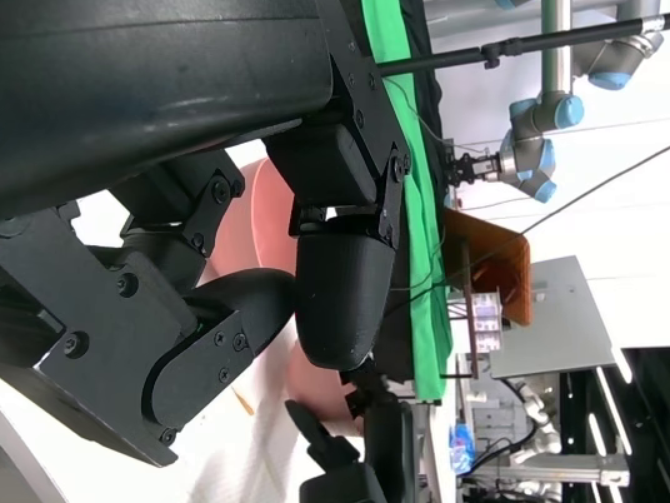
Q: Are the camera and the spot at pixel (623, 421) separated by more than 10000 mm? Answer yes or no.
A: No
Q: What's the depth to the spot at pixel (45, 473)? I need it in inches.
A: It's 9.1 in away.
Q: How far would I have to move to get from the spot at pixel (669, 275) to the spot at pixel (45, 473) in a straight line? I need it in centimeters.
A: They're about 269.4 cm apart.
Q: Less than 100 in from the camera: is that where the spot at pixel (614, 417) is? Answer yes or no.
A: No
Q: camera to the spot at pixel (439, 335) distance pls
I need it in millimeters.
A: It's roughly 1167 mm from the lens.
